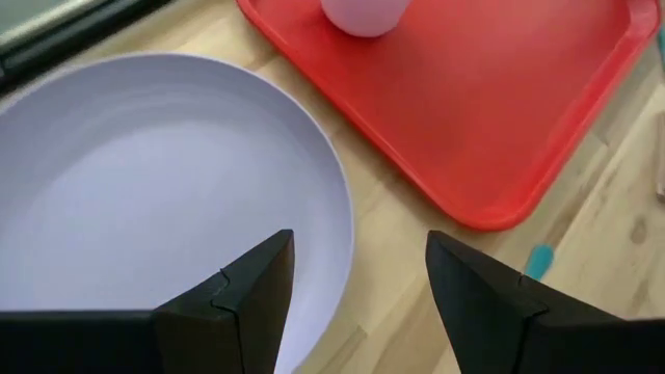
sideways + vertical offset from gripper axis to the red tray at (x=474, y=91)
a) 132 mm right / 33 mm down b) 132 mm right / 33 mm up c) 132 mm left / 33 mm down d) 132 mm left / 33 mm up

b)

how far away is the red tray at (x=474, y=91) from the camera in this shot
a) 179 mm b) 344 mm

b)

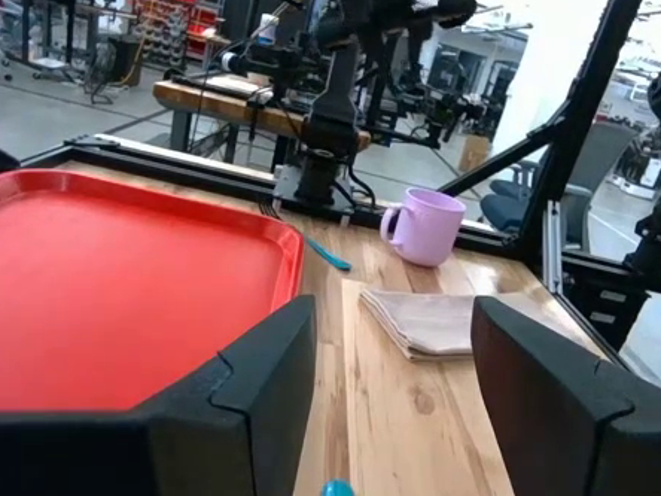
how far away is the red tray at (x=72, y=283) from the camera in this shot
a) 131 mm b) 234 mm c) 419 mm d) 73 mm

c)

